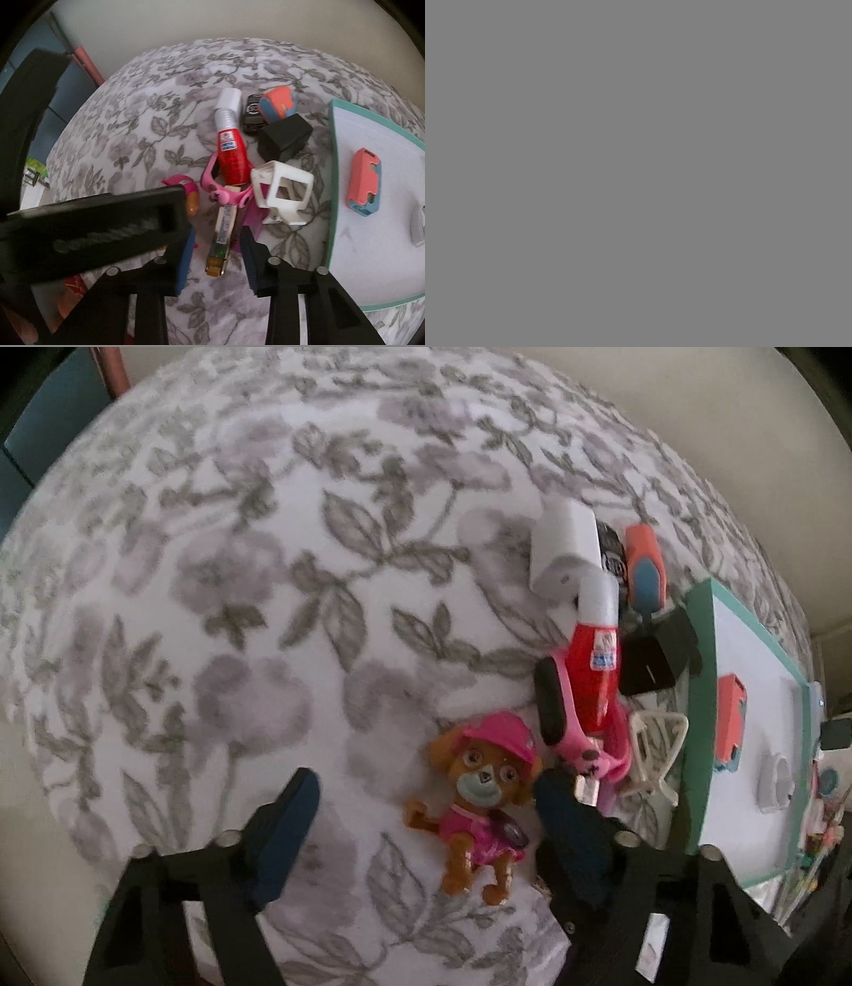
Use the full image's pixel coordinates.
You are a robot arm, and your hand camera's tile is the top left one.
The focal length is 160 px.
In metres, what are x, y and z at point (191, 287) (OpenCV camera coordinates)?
(-0.023, 0.096, 0.134)

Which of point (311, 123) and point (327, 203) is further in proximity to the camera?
point (311, 123)

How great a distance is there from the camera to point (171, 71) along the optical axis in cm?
31.8

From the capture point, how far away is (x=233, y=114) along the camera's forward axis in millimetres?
148

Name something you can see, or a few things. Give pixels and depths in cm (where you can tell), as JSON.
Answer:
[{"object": "pink band", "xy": [218, 186]}, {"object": "coral-and-blue case", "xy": [277, 105], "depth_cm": 14.6}, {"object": "silver cap", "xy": [228, 100], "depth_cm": 16.3}, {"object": "teal-rimmed white tray", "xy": [372, 265]}, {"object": "black block", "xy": [284, 138], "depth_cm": 12.9}, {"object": "thin green circuit strip", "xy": [221, 233], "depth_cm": 13.0}]

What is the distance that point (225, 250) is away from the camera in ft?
0.41

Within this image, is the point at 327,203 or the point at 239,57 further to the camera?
the point at 239,57

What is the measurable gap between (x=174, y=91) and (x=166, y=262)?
296 mm

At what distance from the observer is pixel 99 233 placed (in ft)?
0.14

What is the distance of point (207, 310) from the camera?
0.400 ft

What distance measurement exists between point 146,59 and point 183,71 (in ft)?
1.11

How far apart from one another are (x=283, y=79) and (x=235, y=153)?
197 millimetres

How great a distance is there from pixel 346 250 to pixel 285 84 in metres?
0.25

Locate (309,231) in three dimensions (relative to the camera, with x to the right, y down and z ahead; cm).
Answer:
(8.8, 4.2, 13.0)

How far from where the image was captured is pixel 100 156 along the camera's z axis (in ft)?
0.82

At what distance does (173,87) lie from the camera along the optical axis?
0.27m

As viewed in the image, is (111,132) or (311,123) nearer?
(311,123)

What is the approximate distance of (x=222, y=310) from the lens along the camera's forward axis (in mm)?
119
